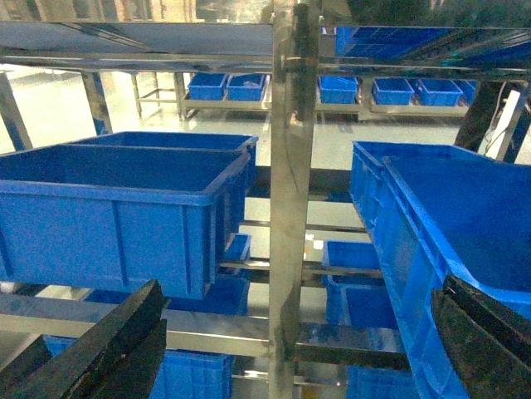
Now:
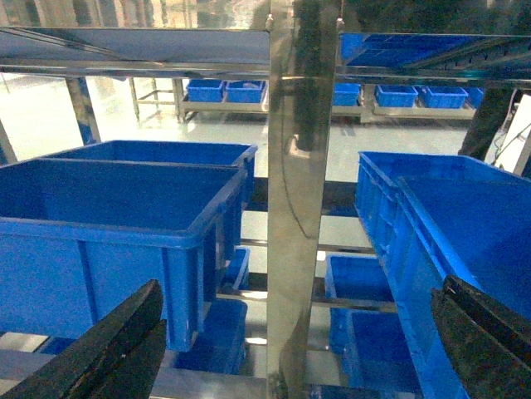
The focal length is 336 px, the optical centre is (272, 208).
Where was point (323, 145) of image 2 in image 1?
[312, 108]
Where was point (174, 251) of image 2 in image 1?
[192, 208]
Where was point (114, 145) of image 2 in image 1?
[125, 135]
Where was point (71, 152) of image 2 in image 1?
[87, 140]
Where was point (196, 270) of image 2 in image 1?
[209, 228]
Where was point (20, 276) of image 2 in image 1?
[60, 233]
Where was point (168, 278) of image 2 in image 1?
[186, 233]
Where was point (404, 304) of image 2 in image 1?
[388, 264]
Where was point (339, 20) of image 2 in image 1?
[321, 17]
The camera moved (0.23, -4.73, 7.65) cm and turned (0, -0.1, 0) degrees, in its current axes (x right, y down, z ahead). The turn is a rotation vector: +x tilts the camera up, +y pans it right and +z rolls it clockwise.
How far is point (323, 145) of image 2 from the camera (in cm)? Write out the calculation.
Match in image 1: (312, 108)
Lens distortion: small
Without the rotation = (312, 108) rotated by (0, 0.1, 0) degrees = (313, 108)
Shift in y = 108 - 145 = -37 px
Pixels from centre = 108 - 208 = -100 px
Depth = (focal length × move down - pixels from centre × move ahead) / shift = (336 × (-4.73) - (-100) × 7.65) / (-37) = (-1589.28 - (-765)) / (-37) = -824.28 / (-37) = 22.3 cm
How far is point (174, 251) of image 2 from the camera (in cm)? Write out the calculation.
Match in image 1: (192, 208)
Lens distortion: small
Without the rotation = (192, 208) rotated by (0, 0.1, 0) degrees = (193, 208)
Shift in y = 208 - 251 = -43 px
Pixels from centre = 208 - 208 = 0 px
Depth = (focal length × move down - pixels from centre × move ahead) / shift = (336 × (-4.73) - 0 × 7.65) / (-43) = (-1589.28 - 0) / (-43) = -1589.28 / (-43) = 37.0 cm
